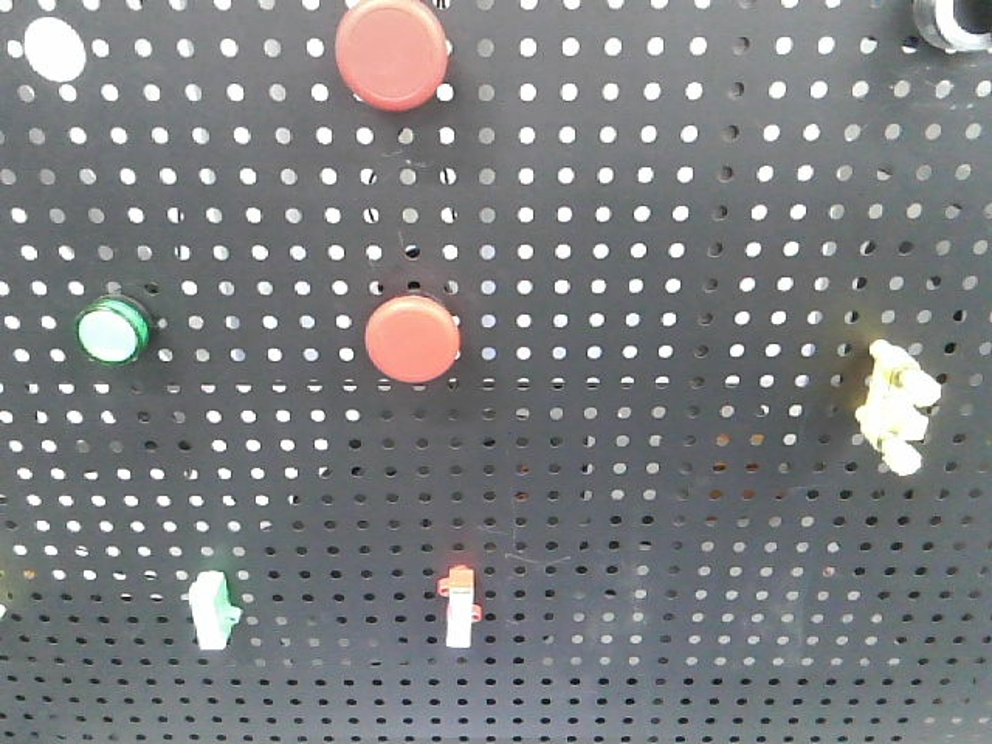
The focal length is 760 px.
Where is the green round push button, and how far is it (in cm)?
(113, 330), 32.0 cm
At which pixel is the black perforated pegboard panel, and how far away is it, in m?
(399, 371), 0.317 m
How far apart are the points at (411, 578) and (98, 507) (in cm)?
15.9
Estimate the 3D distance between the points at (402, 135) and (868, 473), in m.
0.269
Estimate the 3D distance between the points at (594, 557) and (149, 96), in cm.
28.9
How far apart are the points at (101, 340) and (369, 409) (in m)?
0.116
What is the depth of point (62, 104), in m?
0.292
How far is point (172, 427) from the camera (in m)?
0.356
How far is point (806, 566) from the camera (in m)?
0.394
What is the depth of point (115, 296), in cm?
32.6
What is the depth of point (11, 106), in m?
0.291
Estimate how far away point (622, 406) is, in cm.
35.0
